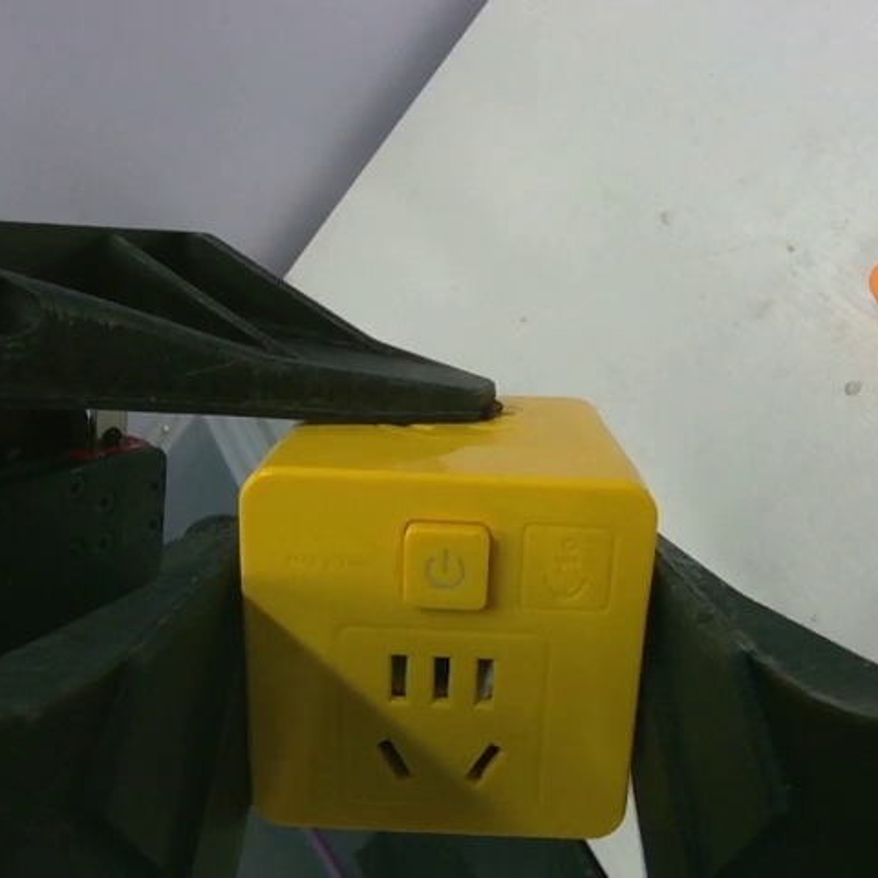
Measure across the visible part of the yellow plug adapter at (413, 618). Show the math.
True size ≈ 5.6 cm
Edge pixels: (246, 618), (644, 618)
Apparent size = 644 − 246 = 398 px
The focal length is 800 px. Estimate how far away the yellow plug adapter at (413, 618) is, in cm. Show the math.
Distance from the camera = focal length × true size / apparent size = 800 × 5.6 / 398 = 11.3 cm
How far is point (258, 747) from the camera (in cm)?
11.5
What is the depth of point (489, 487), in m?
0.108
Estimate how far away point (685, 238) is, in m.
0.417
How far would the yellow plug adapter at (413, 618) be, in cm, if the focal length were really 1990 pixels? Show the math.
Distance from the camera = focal length × true size / apparent size = 1990 × 5.6 / 398 = 28.0 cm
